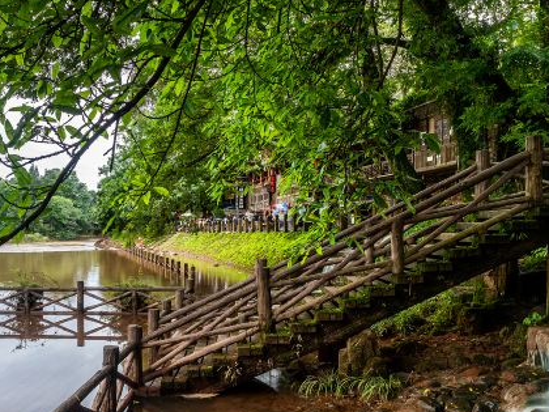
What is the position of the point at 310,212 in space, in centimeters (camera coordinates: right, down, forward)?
(26, 6, 402)

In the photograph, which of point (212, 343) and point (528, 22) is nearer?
point (212, 343)

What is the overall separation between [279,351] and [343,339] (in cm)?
110

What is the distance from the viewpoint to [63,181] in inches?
64.7

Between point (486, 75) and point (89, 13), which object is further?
point (486, 75)

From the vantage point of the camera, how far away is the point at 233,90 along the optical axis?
4567 mm

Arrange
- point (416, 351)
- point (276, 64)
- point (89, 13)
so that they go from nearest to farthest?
point (89, 13)
point (276, 64)
point (416, 351)

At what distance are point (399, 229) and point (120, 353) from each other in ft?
15.5

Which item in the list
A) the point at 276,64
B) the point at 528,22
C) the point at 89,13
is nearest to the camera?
the point at 89,13

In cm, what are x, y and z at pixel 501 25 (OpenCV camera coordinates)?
(415, -334, 1033)

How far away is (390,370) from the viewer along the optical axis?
9000 millimetres

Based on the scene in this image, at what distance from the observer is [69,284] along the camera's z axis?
77.7ft

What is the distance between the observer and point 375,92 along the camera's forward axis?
3.12 meters

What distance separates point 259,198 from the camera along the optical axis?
38.0m

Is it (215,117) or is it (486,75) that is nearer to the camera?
(215,117)

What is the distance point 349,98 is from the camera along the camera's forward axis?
11.7 ft

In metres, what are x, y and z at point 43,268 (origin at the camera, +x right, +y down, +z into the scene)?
(-15.43, 4.20, 31.56)

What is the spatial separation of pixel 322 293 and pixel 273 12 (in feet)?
18.3

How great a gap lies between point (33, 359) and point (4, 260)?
31275 mm

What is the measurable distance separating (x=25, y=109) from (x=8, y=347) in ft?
42.0

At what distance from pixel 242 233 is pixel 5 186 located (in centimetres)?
2835

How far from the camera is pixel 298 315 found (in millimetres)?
8396

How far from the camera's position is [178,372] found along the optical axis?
841cm
